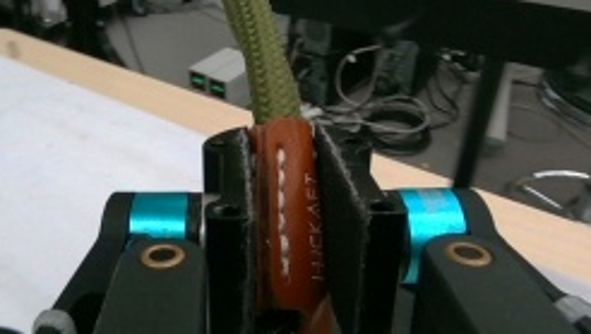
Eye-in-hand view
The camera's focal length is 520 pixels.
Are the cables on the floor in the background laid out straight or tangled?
They are looped and tangled in a messy pile.

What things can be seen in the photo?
A black gripper with shiny blue parts, a stitched brown piece on a green cord, a light wooden table with a white surface, a small pale box and tangled cables are in view.

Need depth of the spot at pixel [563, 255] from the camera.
Around 404 millimetres

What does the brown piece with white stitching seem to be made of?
It seems to be made of leather.

